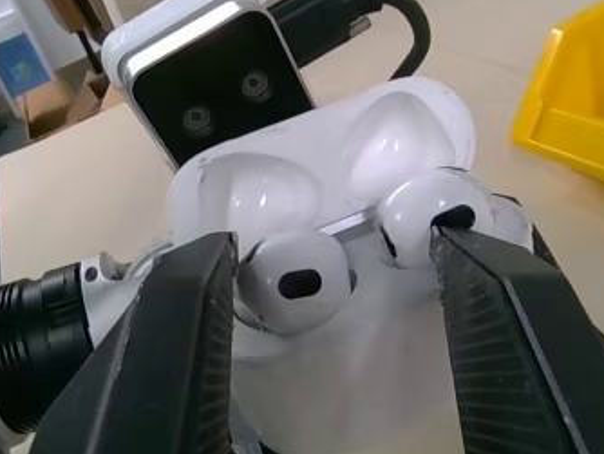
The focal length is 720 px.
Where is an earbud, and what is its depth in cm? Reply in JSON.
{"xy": [293, 279], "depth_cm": 11.1}
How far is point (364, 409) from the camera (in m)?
0.125
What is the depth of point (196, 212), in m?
0.113
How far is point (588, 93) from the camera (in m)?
0.383
